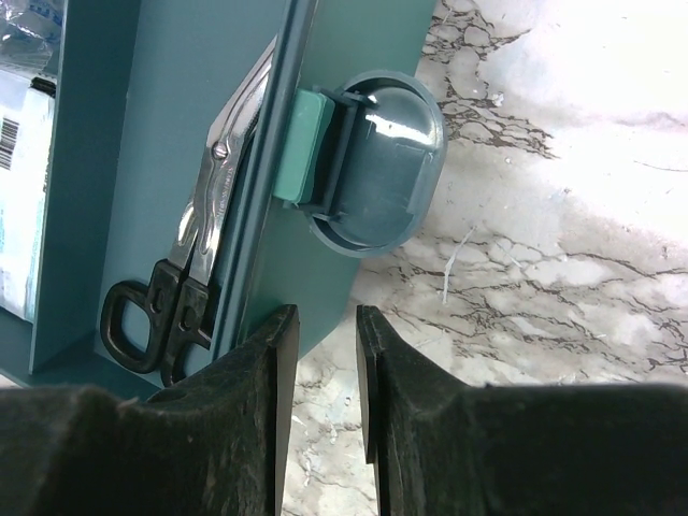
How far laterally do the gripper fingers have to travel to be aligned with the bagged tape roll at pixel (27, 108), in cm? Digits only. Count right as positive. -11.2
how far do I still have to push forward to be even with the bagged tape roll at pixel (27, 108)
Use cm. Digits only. 6.5
